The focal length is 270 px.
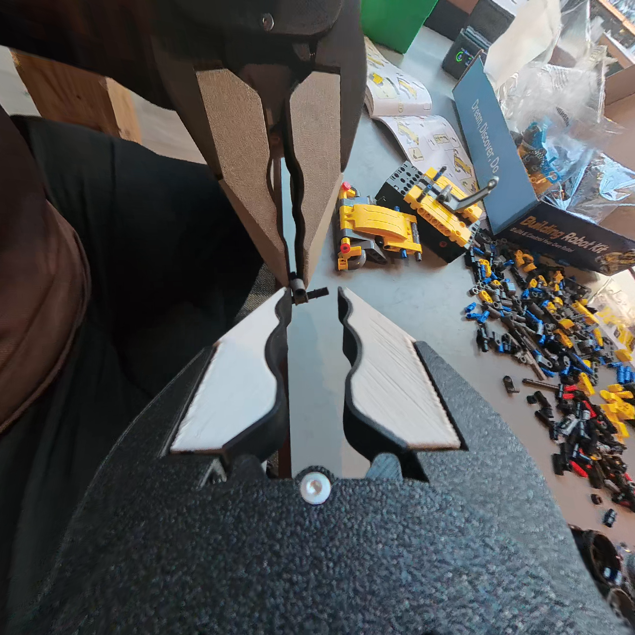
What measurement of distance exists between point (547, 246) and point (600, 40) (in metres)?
2.323

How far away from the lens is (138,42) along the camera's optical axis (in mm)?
184

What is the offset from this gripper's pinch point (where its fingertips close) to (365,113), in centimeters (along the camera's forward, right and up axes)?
(18.9, 6.2, 24.7)

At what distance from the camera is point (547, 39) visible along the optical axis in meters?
0.294

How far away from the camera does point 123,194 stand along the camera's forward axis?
0.294m

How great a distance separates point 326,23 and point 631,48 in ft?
14.301

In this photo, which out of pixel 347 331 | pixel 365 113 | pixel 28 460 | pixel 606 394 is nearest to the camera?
pixel 347 331

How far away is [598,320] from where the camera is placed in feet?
1.118

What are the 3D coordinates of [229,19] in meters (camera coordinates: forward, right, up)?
(0.105, -0.035, 0.118)

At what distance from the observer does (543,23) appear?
0.293 metres

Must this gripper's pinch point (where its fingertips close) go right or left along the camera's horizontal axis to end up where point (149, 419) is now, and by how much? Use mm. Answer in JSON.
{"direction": "left", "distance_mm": 43}

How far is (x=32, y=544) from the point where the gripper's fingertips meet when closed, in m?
0.229

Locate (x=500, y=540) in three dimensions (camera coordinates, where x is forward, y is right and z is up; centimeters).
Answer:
(4.5, 3.1, -3.8)

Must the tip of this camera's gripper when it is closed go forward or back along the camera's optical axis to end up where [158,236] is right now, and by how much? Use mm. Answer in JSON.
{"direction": "forward", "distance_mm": 158}

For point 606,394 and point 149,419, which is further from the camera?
point 606,394

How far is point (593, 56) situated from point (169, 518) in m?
0.515

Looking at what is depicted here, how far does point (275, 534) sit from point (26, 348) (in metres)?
0.234

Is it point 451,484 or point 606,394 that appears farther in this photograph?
point 606,394

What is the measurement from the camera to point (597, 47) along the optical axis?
0.926 feet

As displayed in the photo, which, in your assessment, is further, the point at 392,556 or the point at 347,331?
the point at 347,331

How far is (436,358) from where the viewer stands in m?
0.090

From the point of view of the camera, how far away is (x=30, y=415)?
0.632 ft

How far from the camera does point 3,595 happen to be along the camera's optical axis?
14.8cm

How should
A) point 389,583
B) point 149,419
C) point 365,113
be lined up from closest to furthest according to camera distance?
point 389,583, point 149,419, point 365,113

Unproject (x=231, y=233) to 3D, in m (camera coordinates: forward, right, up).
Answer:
(0.369, -0.119, 0.116)

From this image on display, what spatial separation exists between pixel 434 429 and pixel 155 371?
0.295 metres

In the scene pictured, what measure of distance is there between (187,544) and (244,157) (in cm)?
13.7
